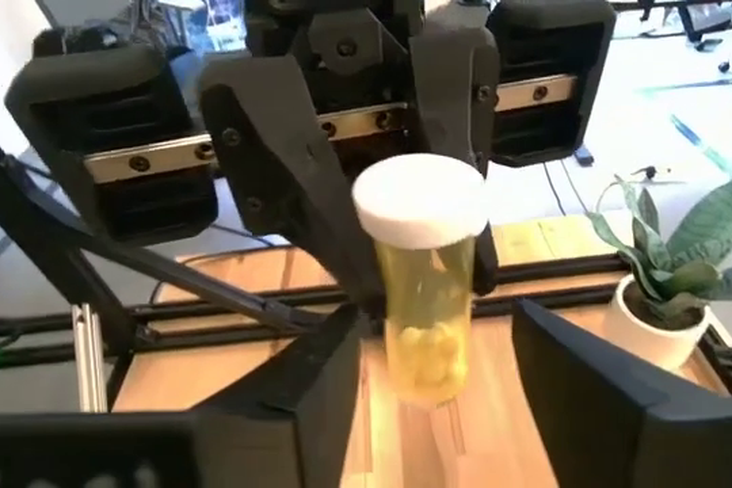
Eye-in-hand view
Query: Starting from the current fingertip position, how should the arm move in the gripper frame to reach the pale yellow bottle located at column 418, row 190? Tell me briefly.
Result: 0.3 in to the left, 1.4 in up and 0.4 in back, gripper frame.
